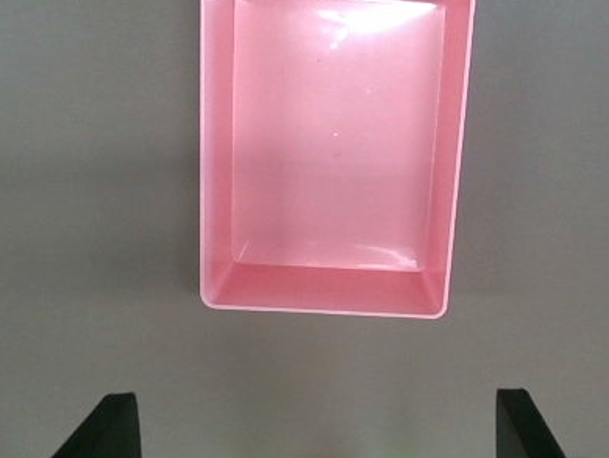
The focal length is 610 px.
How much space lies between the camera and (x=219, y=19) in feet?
1.876

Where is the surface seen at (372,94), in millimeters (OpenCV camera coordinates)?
(72, -143, 629)

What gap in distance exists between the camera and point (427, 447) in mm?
749

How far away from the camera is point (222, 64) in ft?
1.957

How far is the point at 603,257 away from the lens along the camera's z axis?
66.1 centimetres

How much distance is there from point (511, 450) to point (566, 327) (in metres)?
0.614

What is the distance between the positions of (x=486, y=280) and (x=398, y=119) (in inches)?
8.28

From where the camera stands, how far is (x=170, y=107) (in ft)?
2.135

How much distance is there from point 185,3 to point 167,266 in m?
0.288

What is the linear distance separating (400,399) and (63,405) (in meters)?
0.405

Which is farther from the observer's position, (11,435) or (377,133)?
(11,435)

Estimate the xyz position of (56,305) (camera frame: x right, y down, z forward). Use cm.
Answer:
(-28.3, 8.6, 73.0)

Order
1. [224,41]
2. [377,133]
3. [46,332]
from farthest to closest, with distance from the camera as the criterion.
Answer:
[46,332], [377,133], [224,41]

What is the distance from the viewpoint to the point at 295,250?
68.9 centimetres

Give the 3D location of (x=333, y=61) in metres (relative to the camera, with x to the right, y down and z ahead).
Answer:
(0.031, -0.176, 0.623)

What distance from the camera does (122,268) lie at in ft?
2.327

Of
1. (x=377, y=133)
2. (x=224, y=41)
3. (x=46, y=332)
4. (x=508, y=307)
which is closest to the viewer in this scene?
(x=224, y=41)

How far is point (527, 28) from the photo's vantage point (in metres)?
0.596

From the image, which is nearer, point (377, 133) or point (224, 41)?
point (224, 41)

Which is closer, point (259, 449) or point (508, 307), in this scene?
point (508, 307)

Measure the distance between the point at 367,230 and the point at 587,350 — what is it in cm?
30.0

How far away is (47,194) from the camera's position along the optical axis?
69.1 cm

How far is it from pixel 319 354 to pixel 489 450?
245mm
